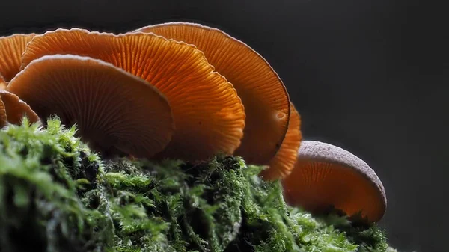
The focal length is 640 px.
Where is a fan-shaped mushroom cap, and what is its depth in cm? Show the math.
Position in the image: (168, 74)
Endpoints: (58, 29), (242, 131)
Span in the image = √((242 − 58)² + (131 − 29)²) = 210 px
True span ≈ 4.0 cm
Depth = focal length × true span / span in the image = 640 × 4.0 / 210 = 12.2 cm
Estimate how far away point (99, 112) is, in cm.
12.1
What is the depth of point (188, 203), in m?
0.116
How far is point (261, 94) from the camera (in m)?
0.137
